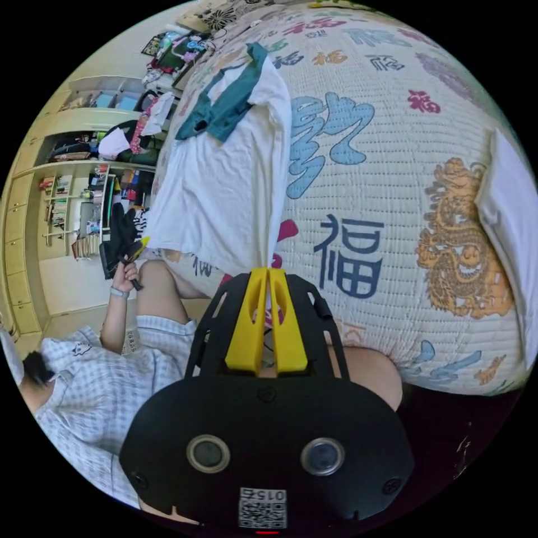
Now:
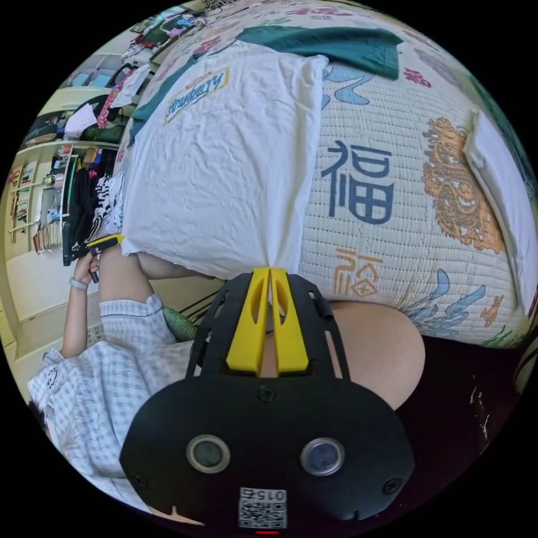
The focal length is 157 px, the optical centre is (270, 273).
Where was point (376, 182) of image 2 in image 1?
[364, 259]
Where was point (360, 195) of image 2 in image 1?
[346, 272]
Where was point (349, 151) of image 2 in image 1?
[340, 225]
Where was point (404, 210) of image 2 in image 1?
[390, 285]
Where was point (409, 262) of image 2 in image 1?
[392, 332]
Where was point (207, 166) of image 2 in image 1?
[226, 227]
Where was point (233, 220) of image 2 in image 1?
hidden
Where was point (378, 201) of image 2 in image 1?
[363, 277]
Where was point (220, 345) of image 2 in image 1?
on the gripper
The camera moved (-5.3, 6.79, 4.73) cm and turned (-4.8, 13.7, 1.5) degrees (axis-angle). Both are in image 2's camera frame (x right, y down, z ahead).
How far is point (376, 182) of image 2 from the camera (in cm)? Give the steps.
In image 1: (364, 259)
Lens distortion: too large to triangulate
Estimated depth ≈ 13.7 cm
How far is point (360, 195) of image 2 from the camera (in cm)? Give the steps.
In image 1: (346, 272)
Lens distortion: too large to triangulate
Estimated depth ≈ 15.0 cm
